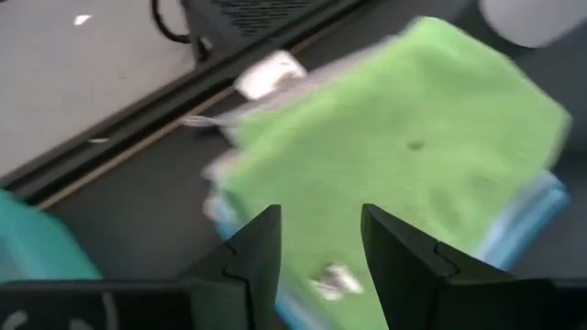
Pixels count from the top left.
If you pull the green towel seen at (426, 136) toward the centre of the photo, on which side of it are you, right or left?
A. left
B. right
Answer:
A. left
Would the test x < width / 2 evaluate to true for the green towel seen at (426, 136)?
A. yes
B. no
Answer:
B. no
